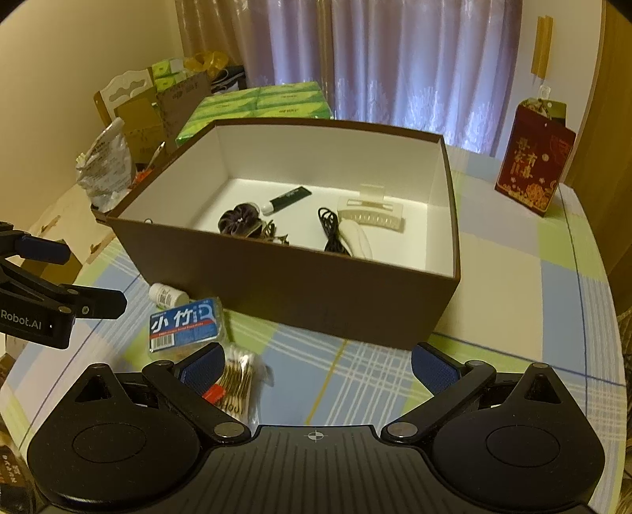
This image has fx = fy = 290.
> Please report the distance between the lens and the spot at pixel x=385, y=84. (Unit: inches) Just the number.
47.1
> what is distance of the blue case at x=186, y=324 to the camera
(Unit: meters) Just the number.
0.270
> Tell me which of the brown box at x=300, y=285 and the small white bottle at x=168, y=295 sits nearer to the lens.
brown box
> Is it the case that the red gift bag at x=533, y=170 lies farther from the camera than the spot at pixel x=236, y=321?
Yes.
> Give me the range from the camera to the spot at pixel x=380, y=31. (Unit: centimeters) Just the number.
98.6
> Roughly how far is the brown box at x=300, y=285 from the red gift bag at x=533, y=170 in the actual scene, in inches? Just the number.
16.5
